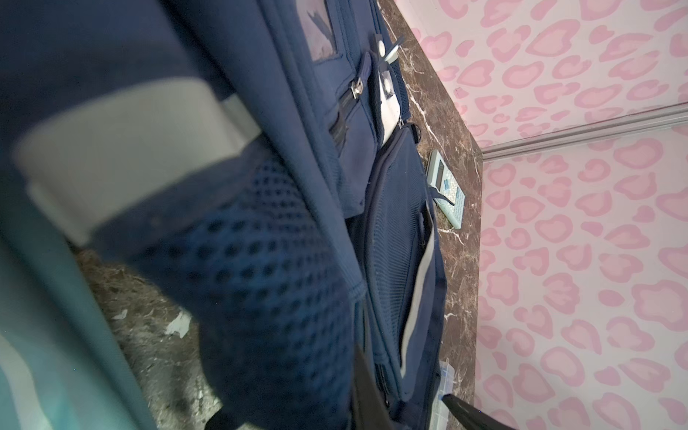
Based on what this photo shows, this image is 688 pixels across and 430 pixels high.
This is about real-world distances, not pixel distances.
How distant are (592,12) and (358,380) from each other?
0.673 m

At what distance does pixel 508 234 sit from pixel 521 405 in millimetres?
395

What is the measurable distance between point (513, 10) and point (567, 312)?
0.622 meters

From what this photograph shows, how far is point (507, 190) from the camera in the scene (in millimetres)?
771

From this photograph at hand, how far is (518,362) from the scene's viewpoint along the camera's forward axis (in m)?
0.641

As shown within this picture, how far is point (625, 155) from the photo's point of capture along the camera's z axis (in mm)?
632

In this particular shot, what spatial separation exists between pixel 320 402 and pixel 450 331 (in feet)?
1.803

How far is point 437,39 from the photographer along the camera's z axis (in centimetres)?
51.9

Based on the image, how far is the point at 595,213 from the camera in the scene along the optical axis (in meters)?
0.637

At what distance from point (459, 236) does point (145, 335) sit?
23.72 inches

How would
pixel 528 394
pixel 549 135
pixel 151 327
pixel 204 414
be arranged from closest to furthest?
pixel 151 327, pixel 204 414, pixel 528 394, pixel 549 135

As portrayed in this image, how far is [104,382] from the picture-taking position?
0.111m

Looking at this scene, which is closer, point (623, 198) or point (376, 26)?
point (376, 26)

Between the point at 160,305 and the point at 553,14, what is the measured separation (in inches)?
27.30

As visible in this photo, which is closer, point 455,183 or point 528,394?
point 455,183

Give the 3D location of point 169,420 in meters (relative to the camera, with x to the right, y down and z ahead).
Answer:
(-0.120, 0.131, 0.164)

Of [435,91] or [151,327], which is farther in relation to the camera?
[435,91]

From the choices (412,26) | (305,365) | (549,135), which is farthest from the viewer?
(549,135)

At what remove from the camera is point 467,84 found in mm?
606

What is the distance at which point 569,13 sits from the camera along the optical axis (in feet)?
1.474

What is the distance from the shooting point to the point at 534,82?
578 mm

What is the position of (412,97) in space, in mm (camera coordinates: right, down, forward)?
(124, -202, 459)

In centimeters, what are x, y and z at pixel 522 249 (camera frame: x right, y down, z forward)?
(48.8, 8.9, 70.6)
